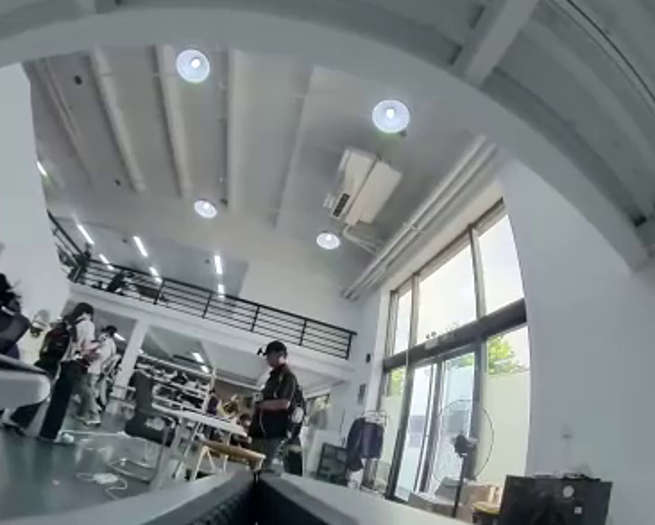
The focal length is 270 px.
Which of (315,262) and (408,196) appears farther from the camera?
(315,262)

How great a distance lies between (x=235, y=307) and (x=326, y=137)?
4.394m

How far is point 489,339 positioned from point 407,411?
6.570 ft

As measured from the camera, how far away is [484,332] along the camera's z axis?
11.786 feet

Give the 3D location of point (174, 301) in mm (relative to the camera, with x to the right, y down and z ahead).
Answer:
(-3911, 883, 6195)

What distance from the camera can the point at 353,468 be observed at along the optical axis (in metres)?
4.345

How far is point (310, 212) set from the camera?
705.6cm

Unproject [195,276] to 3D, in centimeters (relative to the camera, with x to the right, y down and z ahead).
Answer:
(-367.0, 28.5, 707.7)

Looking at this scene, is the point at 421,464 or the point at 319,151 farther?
the point at 319,151

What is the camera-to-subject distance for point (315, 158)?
230.21 inches

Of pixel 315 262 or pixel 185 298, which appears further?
pixel 315 262

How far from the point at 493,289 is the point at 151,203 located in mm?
8244

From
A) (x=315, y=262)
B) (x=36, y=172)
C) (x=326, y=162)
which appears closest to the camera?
(x=36, y=172)

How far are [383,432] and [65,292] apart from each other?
6777 mm

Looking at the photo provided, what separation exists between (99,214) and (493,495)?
1012.9 centimetres

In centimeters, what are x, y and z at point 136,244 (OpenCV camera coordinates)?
(-532.2, -78.0, 662.5)

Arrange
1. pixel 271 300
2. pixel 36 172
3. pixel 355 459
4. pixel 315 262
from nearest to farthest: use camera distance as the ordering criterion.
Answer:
pixel 36 172 → pixel 355 459 → pixel 271 300 → pixel 315 262

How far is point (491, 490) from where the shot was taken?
2071 millimetres

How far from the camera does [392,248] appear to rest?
236.62 inches

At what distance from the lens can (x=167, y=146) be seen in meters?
5.886

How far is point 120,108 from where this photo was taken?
195.73 inches

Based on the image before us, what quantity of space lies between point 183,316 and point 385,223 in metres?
5.300

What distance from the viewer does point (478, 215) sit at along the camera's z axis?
4.603 meters
